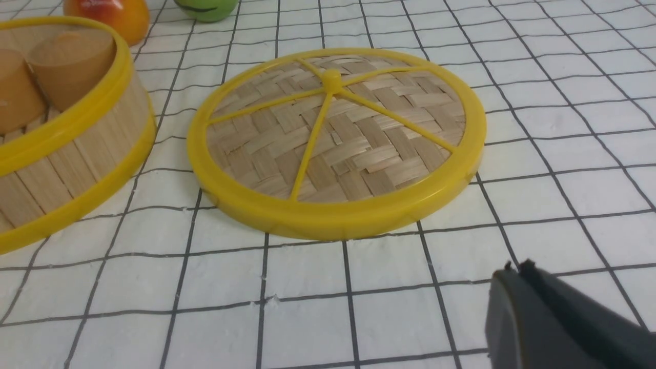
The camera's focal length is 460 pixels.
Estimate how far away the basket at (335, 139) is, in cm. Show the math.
Actual size ≈ 21.3 cm
Edge pixels: (187, 144), (483, 144)
Apparent size = 483 - 187 = 296 px
Depth = focal length * actual size / apparent size = 460 * 21.3 / 296 = 33.1 cm
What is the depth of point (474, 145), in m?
0.315
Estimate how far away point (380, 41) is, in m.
0.472
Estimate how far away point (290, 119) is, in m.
0.343
